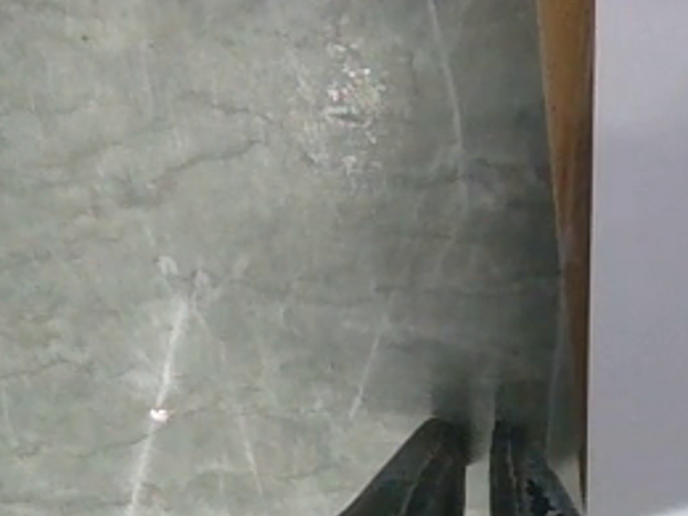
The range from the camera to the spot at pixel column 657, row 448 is 13.8 cm.
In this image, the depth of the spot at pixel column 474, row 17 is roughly 11.6 cm.
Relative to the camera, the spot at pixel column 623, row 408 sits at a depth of 13.6 cm.
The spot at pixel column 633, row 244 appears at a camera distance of 12.3 cm.
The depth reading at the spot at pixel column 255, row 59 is 12.4 cm.
